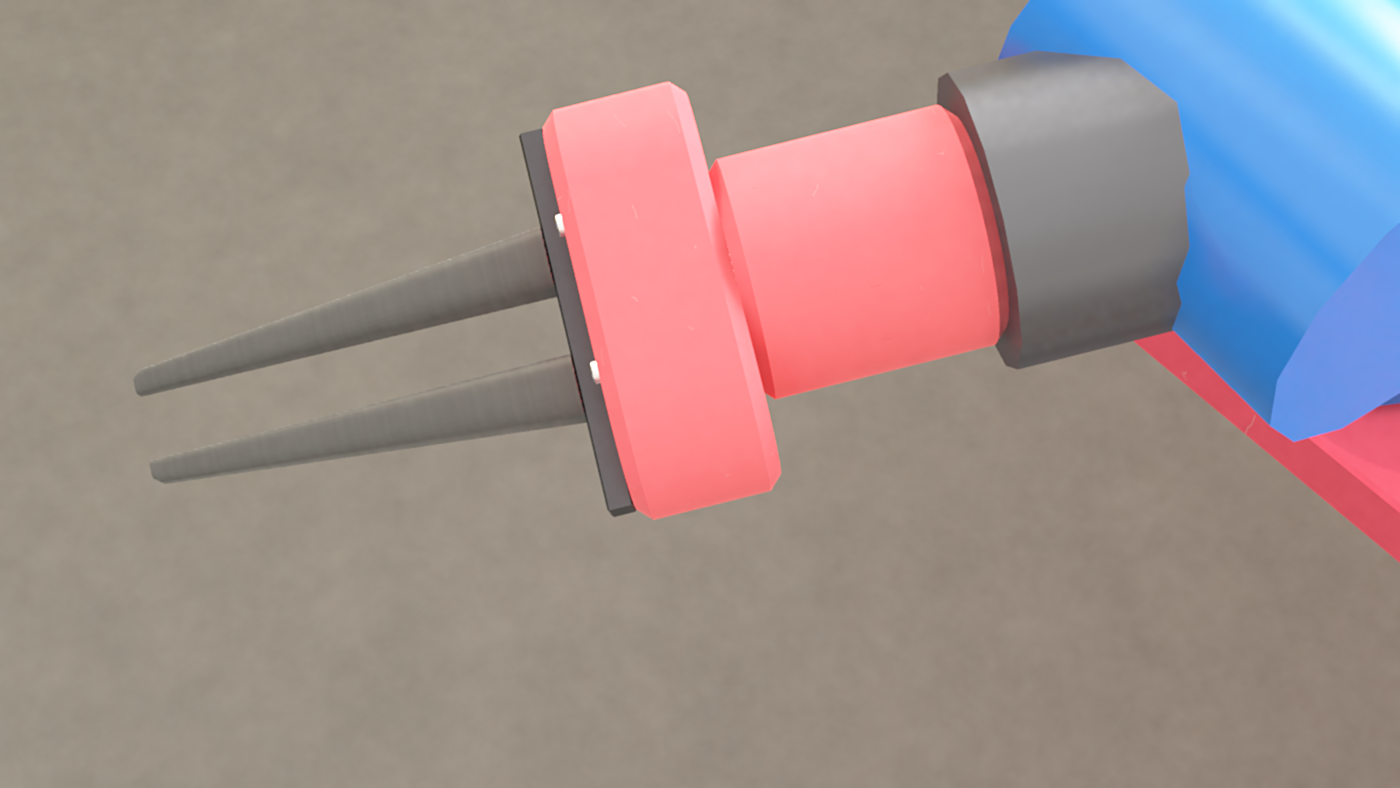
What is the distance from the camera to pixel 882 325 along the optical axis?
43.8 centimetres

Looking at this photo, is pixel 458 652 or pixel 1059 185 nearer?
pixel 1059 185

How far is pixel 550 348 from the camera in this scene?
1.853m

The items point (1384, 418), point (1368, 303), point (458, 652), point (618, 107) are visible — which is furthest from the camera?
point (458, 652)

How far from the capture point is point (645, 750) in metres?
1.615

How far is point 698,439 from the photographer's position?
43.0 cm

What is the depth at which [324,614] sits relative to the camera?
168.5 centimetres

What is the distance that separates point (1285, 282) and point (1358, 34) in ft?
0.182

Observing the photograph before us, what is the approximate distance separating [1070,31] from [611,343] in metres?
0.123

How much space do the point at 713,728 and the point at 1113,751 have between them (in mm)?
322

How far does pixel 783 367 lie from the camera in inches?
17.38

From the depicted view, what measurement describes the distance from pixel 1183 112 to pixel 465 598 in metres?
1.325

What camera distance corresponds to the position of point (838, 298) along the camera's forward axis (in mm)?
433

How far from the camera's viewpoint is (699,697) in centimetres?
164.3

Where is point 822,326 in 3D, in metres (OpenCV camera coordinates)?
(0.027, -0.015, 0.436)

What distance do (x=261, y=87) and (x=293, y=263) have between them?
0.788 feet

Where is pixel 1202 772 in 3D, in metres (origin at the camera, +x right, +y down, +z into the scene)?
(0.402, 0.303, 1.608)

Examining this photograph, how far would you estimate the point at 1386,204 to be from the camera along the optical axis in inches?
15.72

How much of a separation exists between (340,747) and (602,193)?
1.250m

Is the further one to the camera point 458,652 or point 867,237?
point 458,652

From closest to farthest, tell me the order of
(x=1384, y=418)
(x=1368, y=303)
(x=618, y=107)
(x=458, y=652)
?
(x=1368, y=303), (x=618, y=107), (x=1384, y=418), (x=458, y=652)

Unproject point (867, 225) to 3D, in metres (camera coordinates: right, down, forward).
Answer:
(0.036, -0.036, 0.432)
